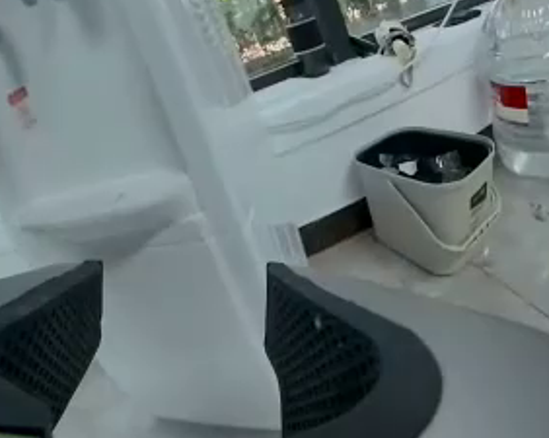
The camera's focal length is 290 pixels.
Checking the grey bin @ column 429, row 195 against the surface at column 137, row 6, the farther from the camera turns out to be the grey bin @ column 429, row 195.
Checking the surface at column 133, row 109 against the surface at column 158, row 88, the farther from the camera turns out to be the surface at column 133, row 109.
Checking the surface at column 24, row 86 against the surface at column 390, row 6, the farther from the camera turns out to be the surface at column 390, row 6.
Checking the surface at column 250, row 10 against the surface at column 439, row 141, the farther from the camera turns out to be the surface at column 250, row 10.
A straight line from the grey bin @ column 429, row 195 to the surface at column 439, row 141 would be 196 mm long.
